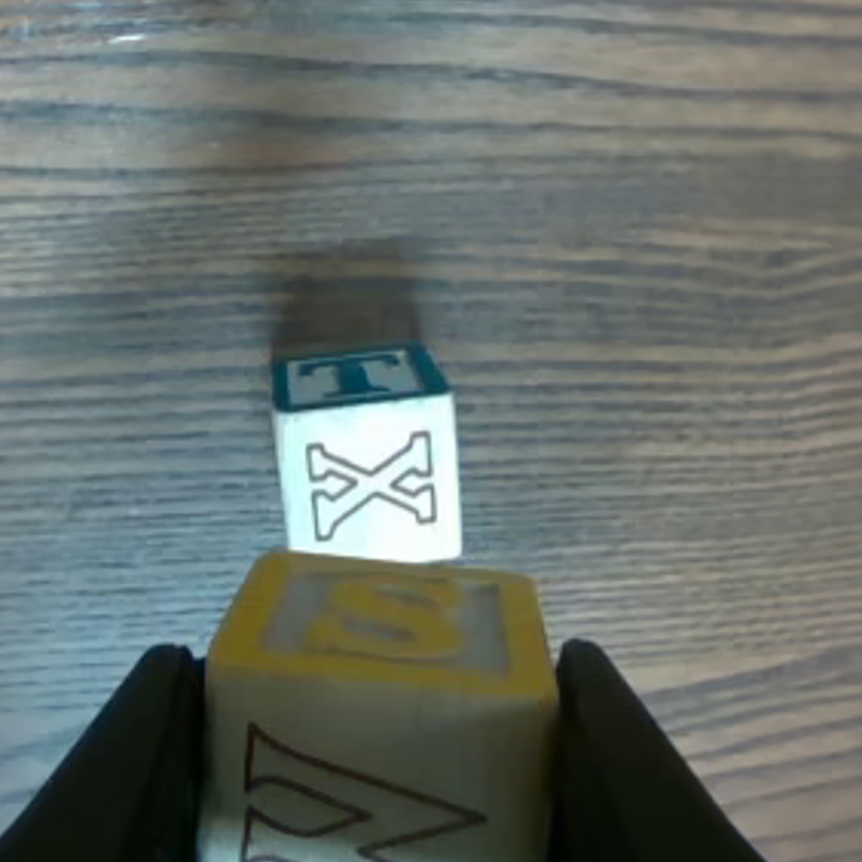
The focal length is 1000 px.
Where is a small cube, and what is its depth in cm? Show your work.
Pixel: (365, 423)
Opposite edges: (280, 461), (457, 450)
Span in the image = sqrt((457 - 280)^2 + (461 - 450)^2) = 177 px
Real span ≈ 2.9 cm
Distance = focal length * real span / span in the image = 1000 * 2.9 / 177 = 16.4 cm
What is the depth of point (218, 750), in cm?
8.2
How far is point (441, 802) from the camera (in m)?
0.080
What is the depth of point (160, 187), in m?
0.177
